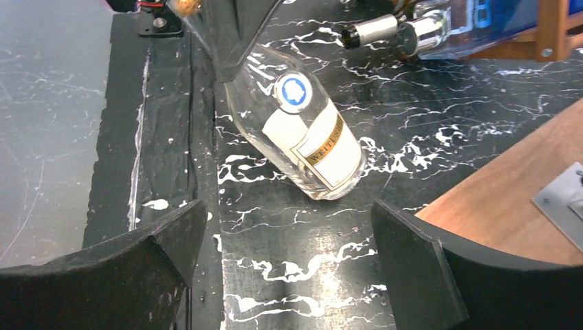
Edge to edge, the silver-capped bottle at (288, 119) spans 3 inches.
